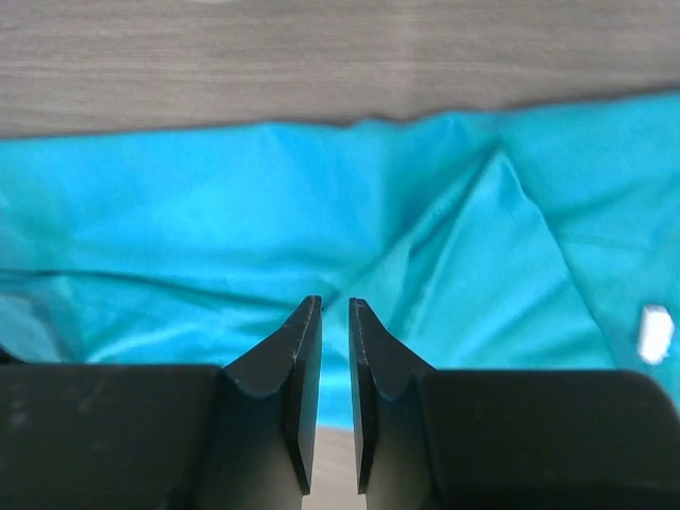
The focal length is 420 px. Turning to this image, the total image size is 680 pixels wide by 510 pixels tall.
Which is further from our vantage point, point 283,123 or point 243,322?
point 243,322

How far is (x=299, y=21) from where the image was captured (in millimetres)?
230

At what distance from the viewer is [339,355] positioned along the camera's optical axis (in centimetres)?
29.0

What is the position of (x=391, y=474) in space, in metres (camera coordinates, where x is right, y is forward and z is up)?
(0.007, 0.060, -0.032)

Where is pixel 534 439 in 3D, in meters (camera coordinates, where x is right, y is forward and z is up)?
(0.015, 0.032, -0.014)

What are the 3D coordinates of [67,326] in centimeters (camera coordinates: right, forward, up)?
(-24.4, 36.6, -6.4)

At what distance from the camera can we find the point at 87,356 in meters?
0.36

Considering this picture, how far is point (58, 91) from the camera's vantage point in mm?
294

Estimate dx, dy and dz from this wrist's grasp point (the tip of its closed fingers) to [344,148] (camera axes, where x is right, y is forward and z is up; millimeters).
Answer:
(5, 93, 80)

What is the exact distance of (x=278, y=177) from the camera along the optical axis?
25.9cm

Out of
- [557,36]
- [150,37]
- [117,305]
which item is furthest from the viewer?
[117,305]

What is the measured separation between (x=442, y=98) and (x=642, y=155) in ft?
0.34

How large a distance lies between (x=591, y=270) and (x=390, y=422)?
0.22 m

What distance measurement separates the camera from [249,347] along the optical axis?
315 millimetres

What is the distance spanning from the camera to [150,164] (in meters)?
0.29

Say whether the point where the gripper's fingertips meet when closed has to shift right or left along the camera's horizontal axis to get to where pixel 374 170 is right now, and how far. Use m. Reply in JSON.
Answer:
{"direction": "right", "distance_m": 0.022}

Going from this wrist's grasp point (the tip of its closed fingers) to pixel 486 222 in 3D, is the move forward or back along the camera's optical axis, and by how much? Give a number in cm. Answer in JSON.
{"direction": "forward", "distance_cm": 8.1}

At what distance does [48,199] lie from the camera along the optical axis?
0.33 m

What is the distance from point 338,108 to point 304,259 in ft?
0.32

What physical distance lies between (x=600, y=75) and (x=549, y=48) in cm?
2.8

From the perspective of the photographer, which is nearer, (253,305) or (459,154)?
(459,154)

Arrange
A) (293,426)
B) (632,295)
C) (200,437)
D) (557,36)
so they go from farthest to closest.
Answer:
1. (632,295)
2. (557,36)
3. (293,426)
4. (200,437)

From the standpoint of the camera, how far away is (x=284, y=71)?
0.24 m

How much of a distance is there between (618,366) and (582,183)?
0.11m

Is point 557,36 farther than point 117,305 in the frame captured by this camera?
No

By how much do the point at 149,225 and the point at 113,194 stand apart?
3.6cm

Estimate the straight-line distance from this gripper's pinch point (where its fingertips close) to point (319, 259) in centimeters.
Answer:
12.5
